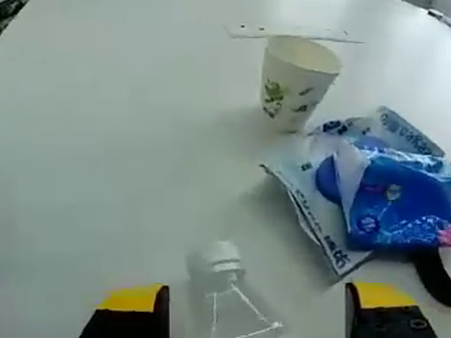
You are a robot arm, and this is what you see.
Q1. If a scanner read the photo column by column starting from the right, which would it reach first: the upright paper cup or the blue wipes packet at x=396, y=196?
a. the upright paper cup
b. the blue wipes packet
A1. b

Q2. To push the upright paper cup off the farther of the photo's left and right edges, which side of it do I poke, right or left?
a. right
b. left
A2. a

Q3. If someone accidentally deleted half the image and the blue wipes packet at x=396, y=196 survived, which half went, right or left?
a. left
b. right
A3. a

